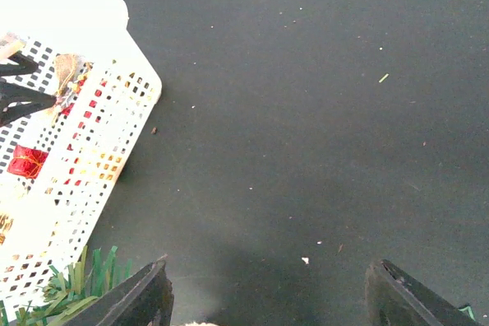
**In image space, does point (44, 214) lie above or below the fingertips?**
above

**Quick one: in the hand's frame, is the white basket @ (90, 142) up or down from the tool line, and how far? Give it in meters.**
down: 0.038

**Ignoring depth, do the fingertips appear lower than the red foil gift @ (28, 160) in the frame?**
yes

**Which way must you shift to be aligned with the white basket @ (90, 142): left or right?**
left

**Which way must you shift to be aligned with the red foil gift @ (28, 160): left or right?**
left

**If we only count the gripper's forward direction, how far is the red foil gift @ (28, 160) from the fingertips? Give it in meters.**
0.272

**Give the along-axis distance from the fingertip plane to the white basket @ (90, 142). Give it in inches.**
7.8

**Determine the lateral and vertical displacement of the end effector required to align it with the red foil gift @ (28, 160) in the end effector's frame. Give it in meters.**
left: 0.288 / down: 0.091

